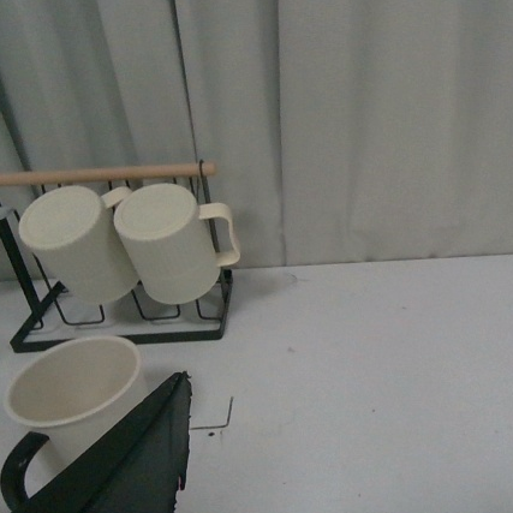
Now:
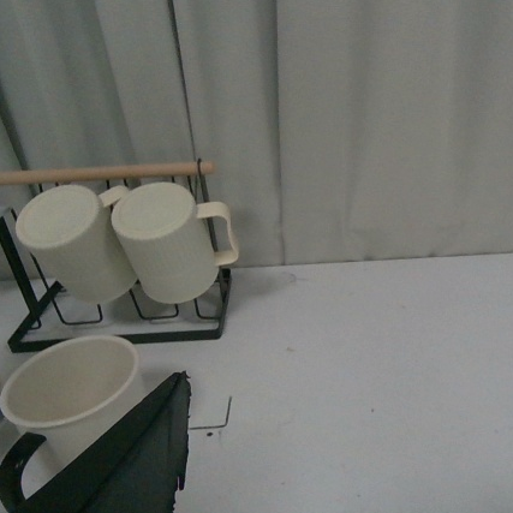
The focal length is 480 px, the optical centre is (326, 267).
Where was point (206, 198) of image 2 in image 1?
[207, 199]
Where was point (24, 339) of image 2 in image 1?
[26, 339]
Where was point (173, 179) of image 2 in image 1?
[175, 180]
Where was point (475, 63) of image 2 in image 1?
[475, 64]
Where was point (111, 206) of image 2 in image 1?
[113, 207]
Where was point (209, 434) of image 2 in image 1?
[211, 434]
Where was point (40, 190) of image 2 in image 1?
[42, 191]
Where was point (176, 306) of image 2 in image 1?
[177, 307]
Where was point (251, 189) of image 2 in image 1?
[253, 190]
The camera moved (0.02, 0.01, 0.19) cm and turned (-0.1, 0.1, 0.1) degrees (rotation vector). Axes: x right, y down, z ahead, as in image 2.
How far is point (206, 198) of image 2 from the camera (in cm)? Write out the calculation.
Same point in image 1: (207, 199)
Lens distortion: small
Without the rotation = (207, 199) rotated by (0.1, -0.1, -0.1) degrees = (206, 198)
Shift in x = 206 - 206 = 0 px, too small to triangulate
Estimated depth ~ 50.7 cm
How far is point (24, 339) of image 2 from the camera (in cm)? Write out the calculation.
Same point in image 1: (26, 339)
Lens distortion: small
Without the rotation = (26, 339) rotated by (0.1, -0.1, -0.1) degrees = (25, 339)
Shift in x = 25 - 24 = 1 px, too small to triangulate
Estimated depth ~ 51.7 cm
